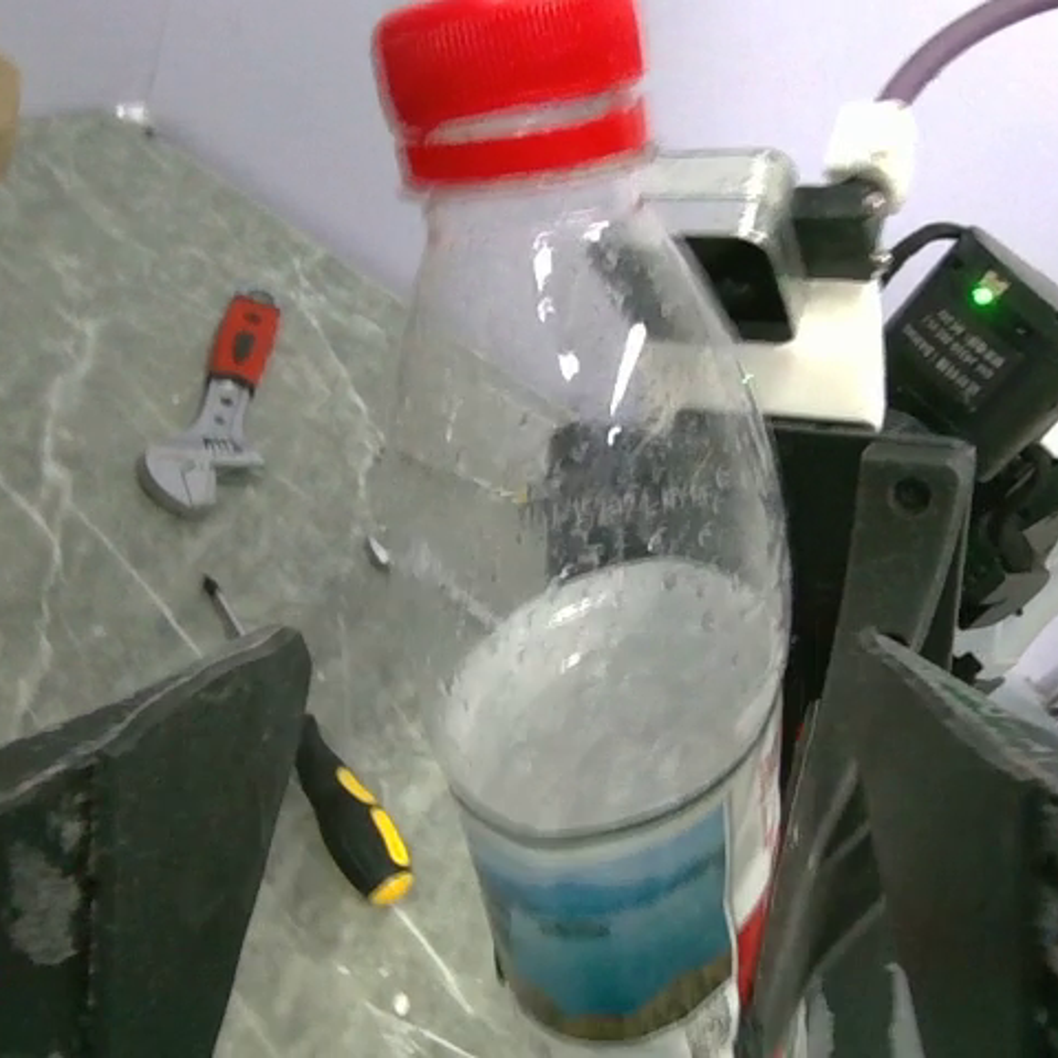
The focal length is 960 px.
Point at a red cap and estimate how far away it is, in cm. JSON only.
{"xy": [474, 56], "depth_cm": 9.9}
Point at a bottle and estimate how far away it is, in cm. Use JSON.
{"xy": [571, 483], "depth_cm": 12.5}
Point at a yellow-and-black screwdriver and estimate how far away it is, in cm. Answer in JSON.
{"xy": [358, 827], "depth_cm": 42.1}
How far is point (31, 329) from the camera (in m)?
0.572
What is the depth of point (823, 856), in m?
0.180
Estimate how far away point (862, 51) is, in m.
0.681
